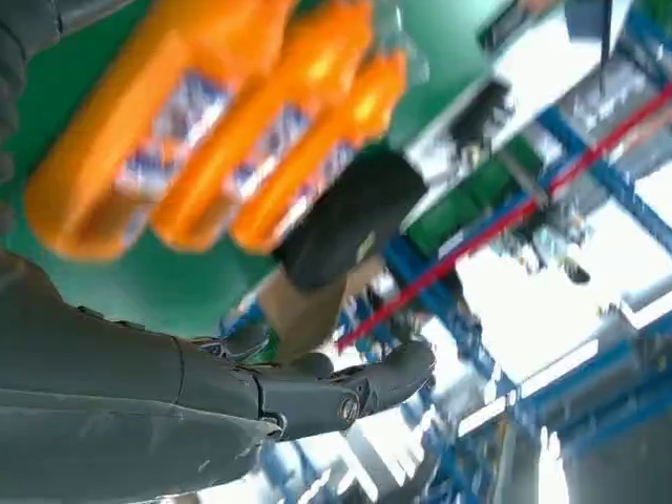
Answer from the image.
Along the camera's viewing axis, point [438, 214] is 2.453 meters out.
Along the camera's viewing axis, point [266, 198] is 0.521 meters out.
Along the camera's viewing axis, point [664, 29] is 2.060 meters out.
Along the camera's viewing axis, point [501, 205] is 2.395 meters out.
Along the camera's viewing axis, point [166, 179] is 0.341 meters out.
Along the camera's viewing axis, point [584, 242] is 3.586 meters out.
